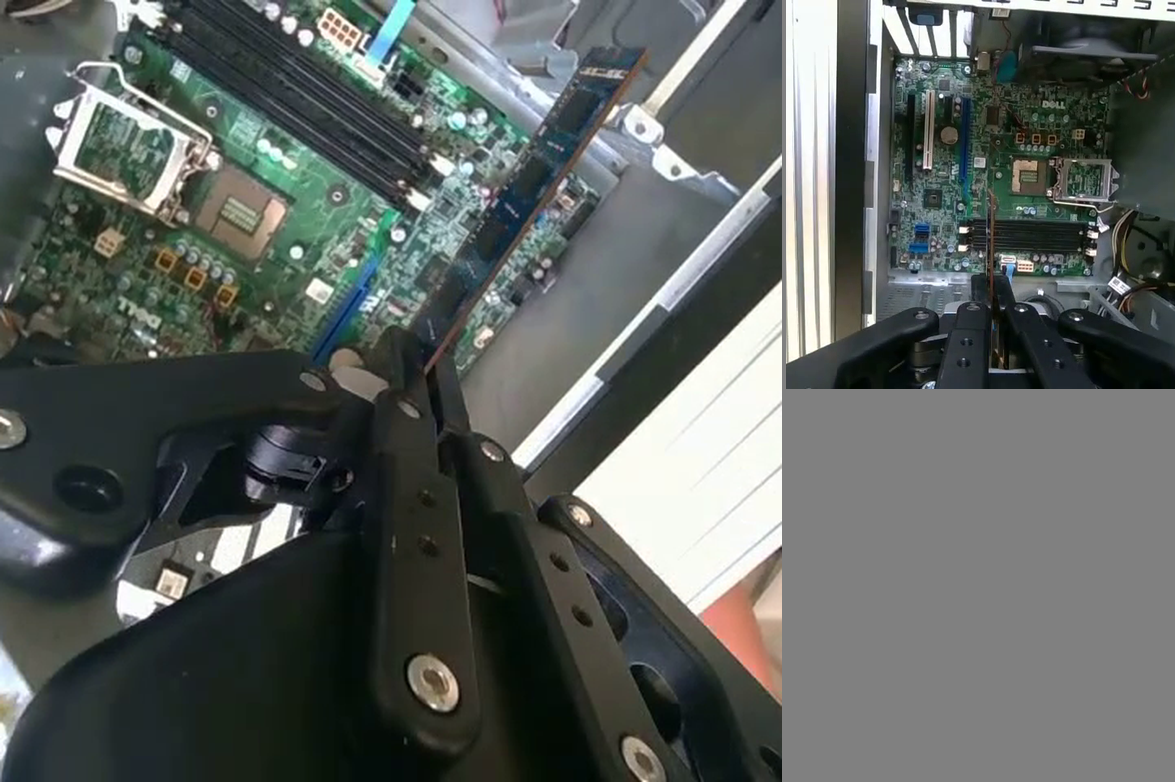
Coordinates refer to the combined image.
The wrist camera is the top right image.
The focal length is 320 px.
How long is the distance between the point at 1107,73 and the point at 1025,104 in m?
0.10

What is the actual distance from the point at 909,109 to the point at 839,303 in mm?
217

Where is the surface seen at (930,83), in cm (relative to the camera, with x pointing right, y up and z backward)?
(-5.7, 12.4, -35.6)

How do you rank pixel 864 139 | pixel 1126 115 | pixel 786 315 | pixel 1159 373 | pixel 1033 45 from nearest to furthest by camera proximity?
pixel 1159 373, pixel 864 139, pixel 1033 45, pixel 1126 115, pixel 786 315

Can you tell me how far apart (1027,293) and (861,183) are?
0.27 m

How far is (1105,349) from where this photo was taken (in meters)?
0.09

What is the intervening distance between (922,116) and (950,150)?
50mm

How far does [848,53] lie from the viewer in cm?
20.1

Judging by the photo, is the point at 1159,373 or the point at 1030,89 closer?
the point at 1159,373

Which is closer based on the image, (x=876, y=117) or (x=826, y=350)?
(x=826, y=350)

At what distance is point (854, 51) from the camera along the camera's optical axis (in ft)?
0.66

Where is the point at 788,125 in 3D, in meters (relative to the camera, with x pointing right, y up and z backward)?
(-0.224, 0.080, -0.363)

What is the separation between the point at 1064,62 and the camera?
0.26 metres

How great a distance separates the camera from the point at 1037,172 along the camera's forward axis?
373 millimetres

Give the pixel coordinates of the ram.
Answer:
(990, 235)

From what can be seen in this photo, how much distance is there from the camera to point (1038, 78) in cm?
30.3

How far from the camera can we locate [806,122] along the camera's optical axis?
14.34 inches

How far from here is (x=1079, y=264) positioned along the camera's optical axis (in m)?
0.39
